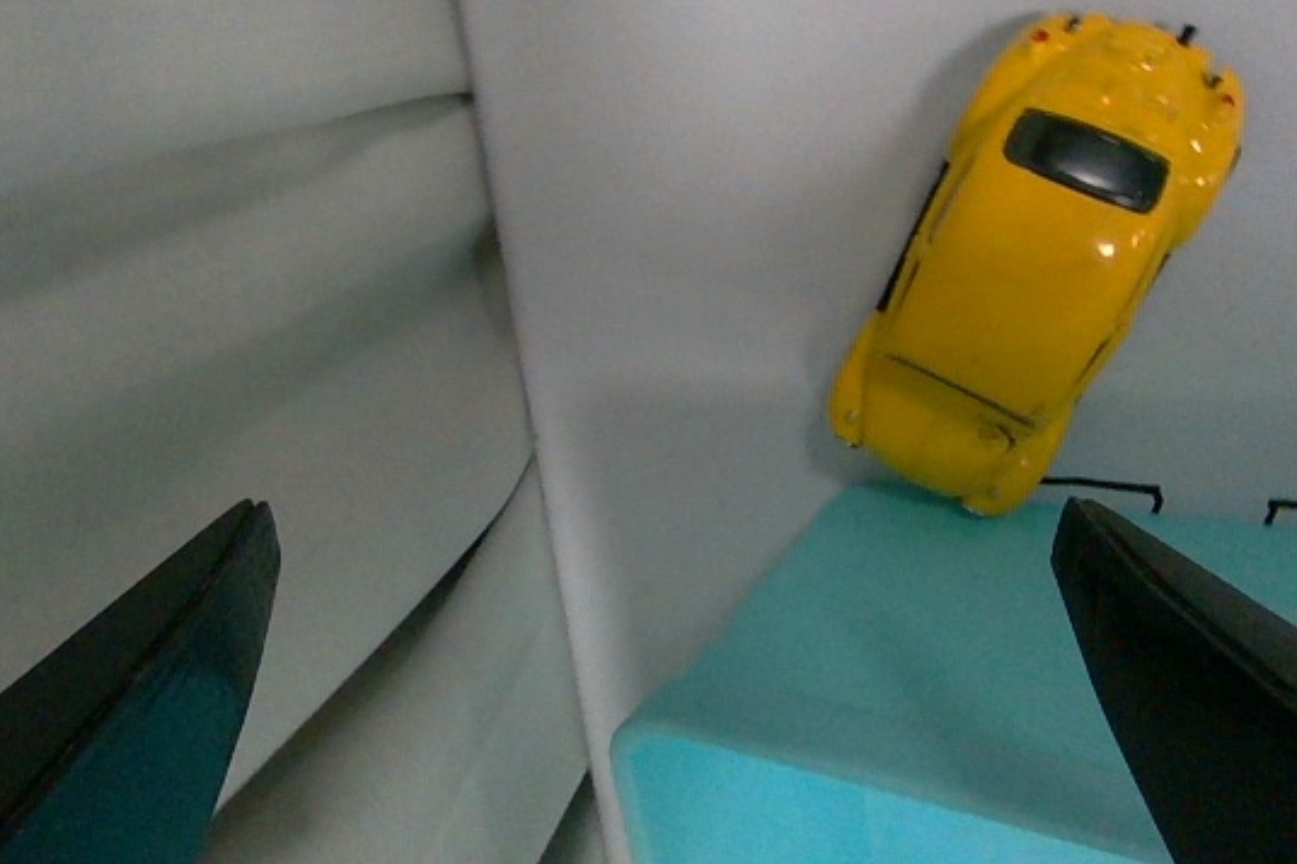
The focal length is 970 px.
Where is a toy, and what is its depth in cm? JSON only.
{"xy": [1092, 151], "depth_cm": 16.7}
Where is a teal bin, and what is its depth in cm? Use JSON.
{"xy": [894, 712], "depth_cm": 15.2}
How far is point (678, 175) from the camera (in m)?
0.241
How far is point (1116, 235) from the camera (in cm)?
16.6
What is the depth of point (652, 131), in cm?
24.1
